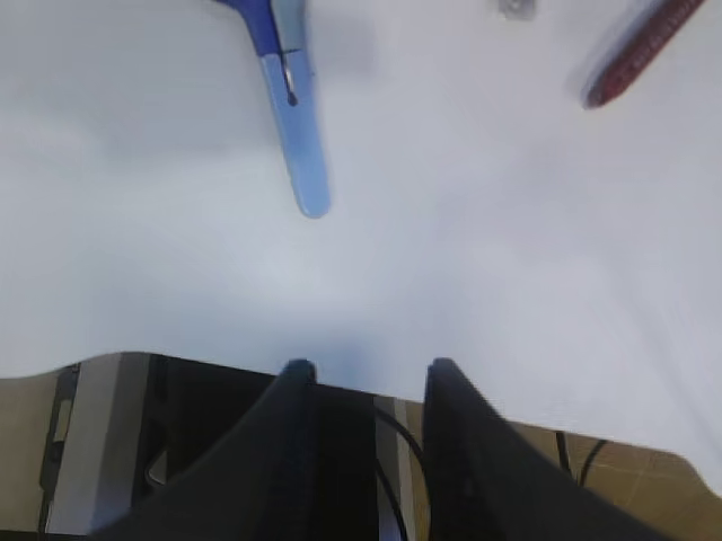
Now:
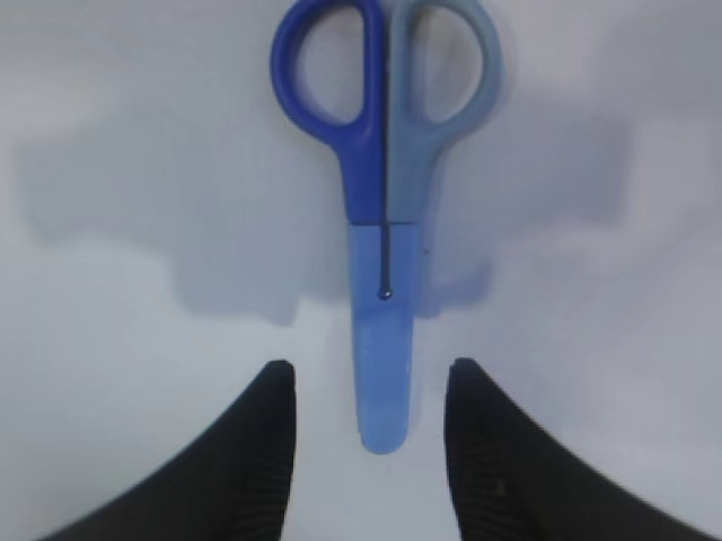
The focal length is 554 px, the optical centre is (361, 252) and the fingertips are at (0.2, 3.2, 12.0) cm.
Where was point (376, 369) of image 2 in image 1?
[300, 154]
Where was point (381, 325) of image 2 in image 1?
[296, 123]
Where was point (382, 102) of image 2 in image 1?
out of view
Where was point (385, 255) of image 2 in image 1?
[286, 74]
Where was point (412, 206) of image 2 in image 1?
[295, 39]
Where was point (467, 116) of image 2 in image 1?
out of view
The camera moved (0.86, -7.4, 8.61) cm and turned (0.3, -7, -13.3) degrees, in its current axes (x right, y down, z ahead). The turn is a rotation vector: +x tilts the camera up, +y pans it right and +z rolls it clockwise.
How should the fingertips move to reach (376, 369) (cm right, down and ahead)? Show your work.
Same point in image 1: (300, 154)
Lens distortion: small
With the camera's turn undone = (300, 154) rotated by (-0.3, 7, 13.3) degrees = (391, 154)
Parallax in y = 154 - 369 = -215 px
Pixels from centre = 154 - 252 = -98 px
Depth = (focal length * move down - pixels from centre * move ahead) / parallax = (554 * (-7.4) - (-98) * 8.61) / (-215) = (-4099.6 - (-843.78)) / (-215) = -3255.82 / (-215) = 15.1 cm
Right of the camera = (x - centre x) * depth / focal length = (376 - 361) * 15.1 / 554 = 0.4 cm
Down from the camera = (y - centre y) * depth / focal length = (369 - 252) * 15.1 / 554 = 3.2 cm
From the fingertips = (right, down, depth) - fingertips = (0.4, 3.2, 15.1) - (0.2, 3.2, 12.0) = (0.2, 0.0, 3.1) cm
Between the fingers? no
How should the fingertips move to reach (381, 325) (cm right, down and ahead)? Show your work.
Same point in image 1: (296, 123)
Lens distortion: small
With the camera's turn undone = (296, 123) rotated by (-0.3, 7, 13.3) degrees = (394, 123)
Parallax in y = 123 - 325 = -202 px
Pixels from centre = 123 - 252 = -129 px
Depth = (focal length * move down - pixels from centre * move ahead) / parallax = (554 * (-7.4) - (-129) * 8.61) / (-202) = (-4099.6 - (-1110.69)) / (-202) = -2988.91 / (-202) = 14.8 cm
Right of the camera = (x - centre x) * depth / focal length = (381 - 361) * 14.8 / 554 = 0.5 cm
Down from the camera = (y - centre y) * depth / focal length = (325 - 252) * 14.8 / 554 = 2.0 cm
From the fingertips = (right, down, depth) - fingertips = (0.5, 2.0, 14.8) - (0.2, 3.2, 12.0) = (0.3, -1.2, 2.8) cm
Between the fingers? no
